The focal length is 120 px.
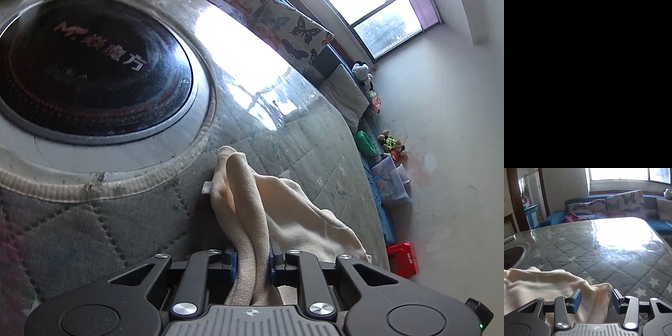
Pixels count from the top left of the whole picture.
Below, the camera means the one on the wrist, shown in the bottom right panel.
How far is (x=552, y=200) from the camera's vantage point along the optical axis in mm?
1904

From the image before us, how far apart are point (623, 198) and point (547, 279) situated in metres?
1.75

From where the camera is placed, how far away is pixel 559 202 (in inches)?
75.45

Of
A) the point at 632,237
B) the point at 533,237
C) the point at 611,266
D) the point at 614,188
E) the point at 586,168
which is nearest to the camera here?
the point at 611,266

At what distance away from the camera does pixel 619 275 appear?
0.706 feet

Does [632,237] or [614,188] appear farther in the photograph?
[614,188]

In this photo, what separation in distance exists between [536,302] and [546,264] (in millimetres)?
214

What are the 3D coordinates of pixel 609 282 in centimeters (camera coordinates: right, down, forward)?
(3.9, 5.6, 20.4)

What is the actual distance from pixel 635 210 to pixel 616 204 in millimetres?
296

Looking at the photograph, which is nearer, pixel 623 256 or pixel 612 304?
pixel 612 304

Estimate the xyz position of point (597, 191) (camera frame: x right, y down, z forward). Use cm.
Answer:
(16.4, -115.8, 199.6)

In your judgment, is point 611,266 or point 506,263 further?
point 506,263

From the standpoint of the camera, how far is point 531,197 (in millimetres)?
3505

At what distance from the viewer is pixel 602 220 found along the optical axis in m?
0.55

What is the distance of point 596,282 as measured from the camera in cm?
21.0

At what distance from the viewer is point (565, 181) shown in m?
1.73

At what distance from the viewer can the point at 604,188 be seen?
223.4cm

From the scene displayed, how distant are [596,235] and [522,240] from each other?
0.37 m

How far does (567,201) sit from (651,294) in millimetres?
1952

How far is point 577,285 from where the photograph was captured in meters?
0.17

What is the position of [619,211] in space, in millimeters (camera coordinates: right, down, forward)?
(460, -626, 1647)

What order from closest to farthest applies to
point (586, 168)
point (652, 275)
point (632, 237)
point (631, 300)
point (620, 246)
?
1. point (631, 300)
2. point (652, 275)
3. point (620, 246)
4. point (632, 237)
5. point (586, 168)

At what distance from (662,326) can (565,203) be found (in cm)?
204.7
